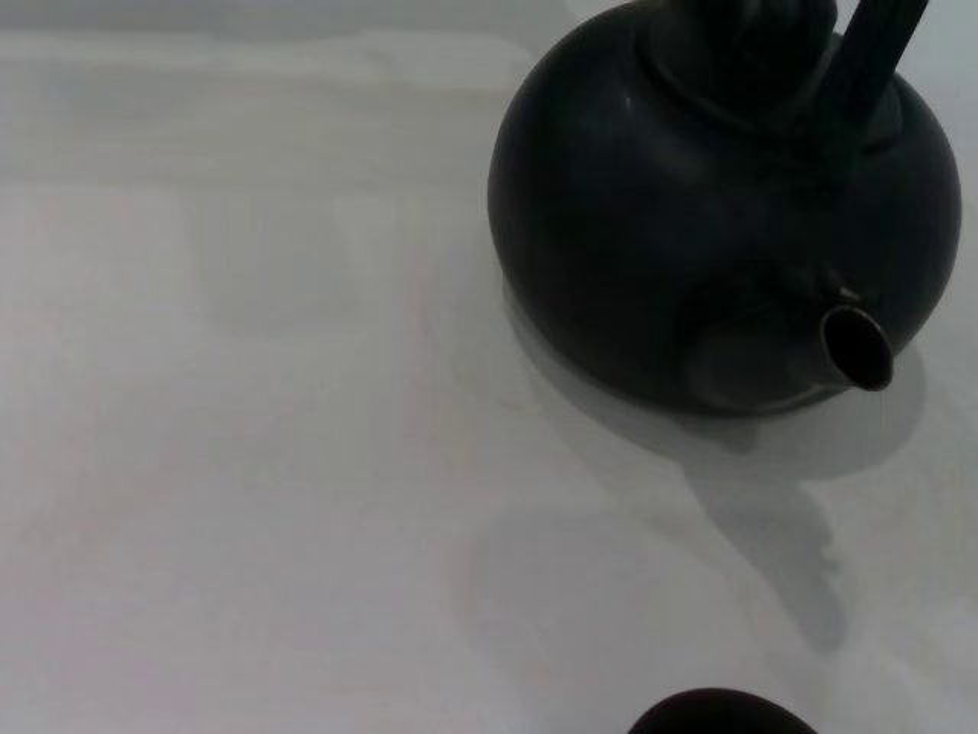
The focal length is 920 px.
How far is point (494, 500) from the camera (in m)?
0.240
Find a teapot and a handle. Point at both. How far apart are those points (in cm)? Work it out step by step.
Teapot: pixel (725, 187), depth: about 21.2 cm
Handle: pixel (858, 77), depth: about 19.7 cm
Offset across the image: about 3.1 cm
Depth offset = 21.2 - 19.7 = 1.5 cm
Straight-line distance = sqrt(offset across the image^2 + depth offset^2) = sqrt(3.1^2 + 1.5^2) = 3.4 cm
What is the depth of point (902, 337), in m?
0.231
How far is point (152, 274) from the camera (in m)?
0.273
